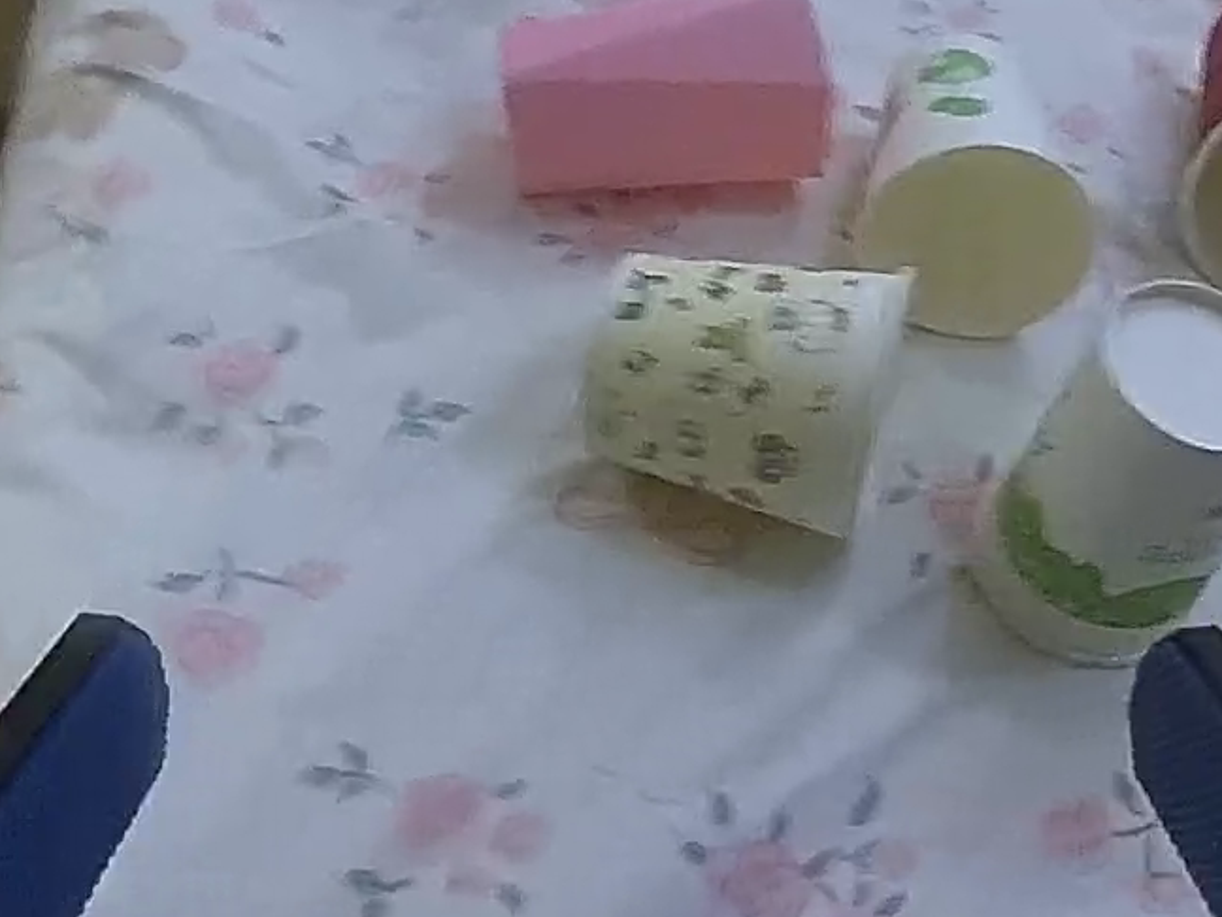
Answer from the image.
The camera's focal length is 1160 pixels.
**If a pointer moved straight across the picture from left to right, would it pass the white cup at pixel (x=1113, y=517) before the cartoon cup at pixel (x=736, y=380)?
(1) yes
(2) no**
2

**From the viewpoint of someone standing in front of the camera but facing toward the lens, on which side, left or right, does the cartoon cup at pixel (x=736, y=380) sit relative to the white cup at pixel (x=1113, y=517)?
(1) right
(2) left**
1

